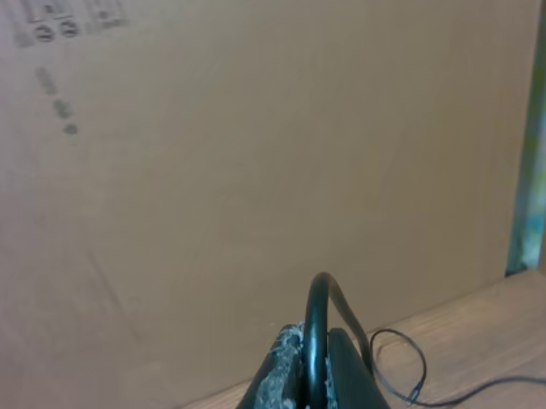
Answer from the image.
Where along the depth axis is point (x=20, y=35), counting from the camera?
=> about 44.9 cm
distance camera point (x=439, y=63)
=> about 54.6 cm
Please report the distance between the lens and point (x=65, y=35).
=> about 45.6 cm
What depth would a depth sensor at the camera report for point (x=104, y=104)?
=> about 49.7 cm
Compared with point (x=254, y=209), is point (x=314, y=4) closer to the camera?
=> yes
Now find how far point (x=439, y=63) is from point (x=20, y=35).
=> about 48.8 cm
